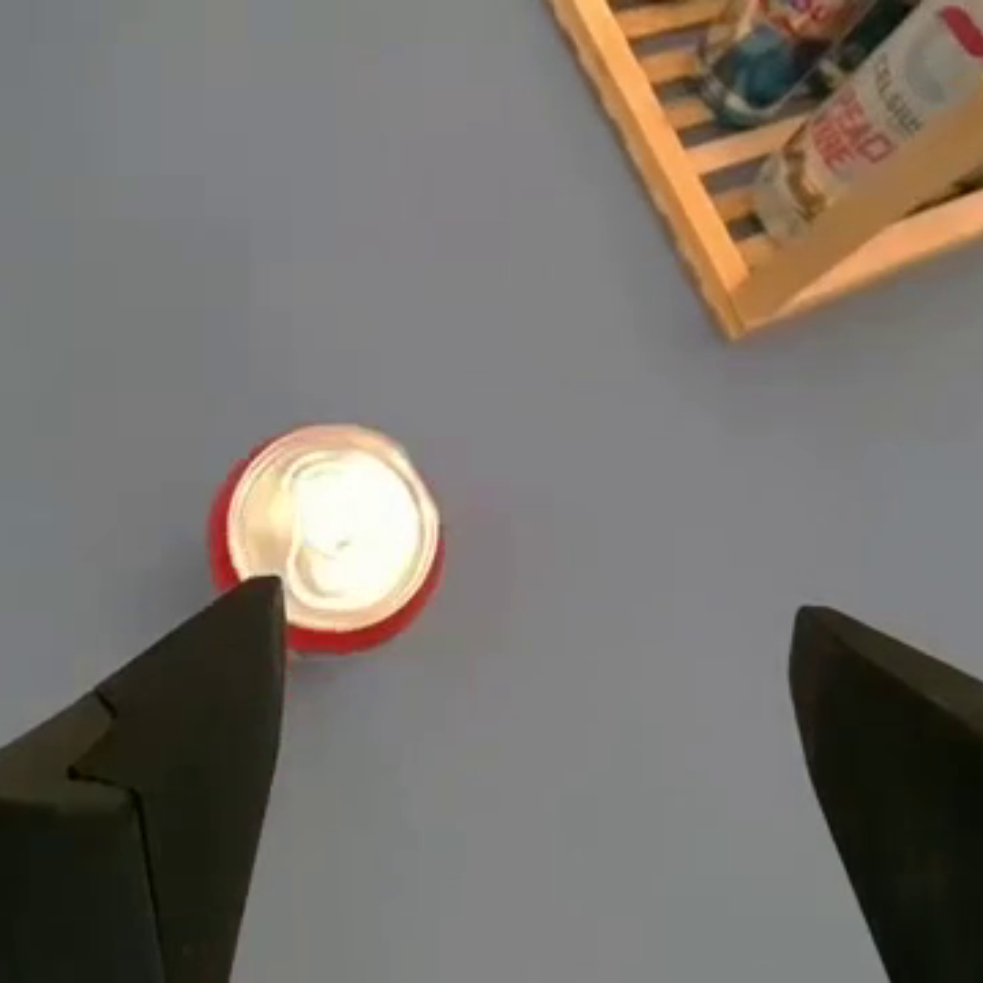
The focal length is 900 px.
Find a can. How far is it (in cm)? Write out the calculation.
Position in the image: (323, 509)
Edge pixels: (211, 537), (440, 537)
Size in the image = 440 − 211 = 229 px
True size ≈ 5.9 cm
Distance = focal length × true size / size in the image = 900 × 5.9 / 229 = 23.2 cm
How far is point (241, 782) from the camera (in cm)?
7.8
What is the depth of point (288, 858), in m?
0.319
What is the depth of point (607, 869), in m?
0.349
